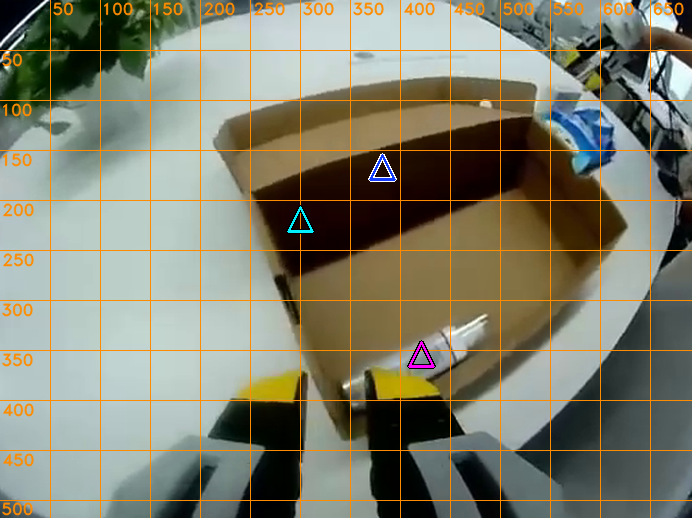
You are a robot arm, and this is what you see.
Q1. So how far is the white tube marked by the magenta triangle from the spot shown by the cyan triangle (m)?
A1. 0.13 metres

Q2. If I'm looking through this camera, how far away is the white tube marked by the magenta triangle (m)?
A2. 0.18 metres

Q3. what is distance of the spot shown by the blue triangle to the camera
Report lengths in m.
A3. 0.20 metres

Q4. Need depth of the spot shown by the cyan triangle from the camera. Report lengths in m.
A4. 0.21 metres

